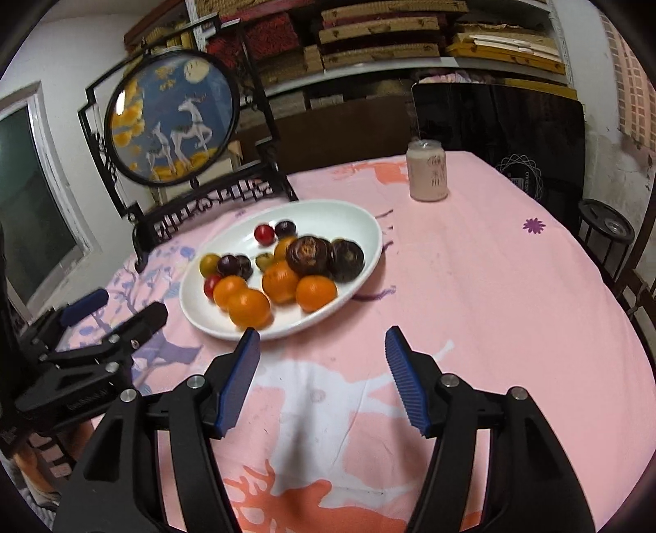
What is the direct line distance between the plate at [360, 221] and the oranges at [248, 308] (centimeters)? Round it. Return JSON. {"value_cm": 18}
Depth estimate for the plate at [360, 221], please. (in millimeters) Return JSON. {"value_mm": 317}
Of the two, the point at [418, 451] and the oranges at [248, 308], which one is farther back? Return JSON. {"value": "oranges at [248, 308]"}
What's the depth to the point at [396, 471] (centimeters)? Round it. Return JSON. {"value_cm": 12}
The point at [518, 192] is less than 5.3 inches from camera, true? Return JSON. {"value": false}
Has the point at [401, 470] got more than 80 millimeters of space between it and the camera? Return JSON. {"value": true}
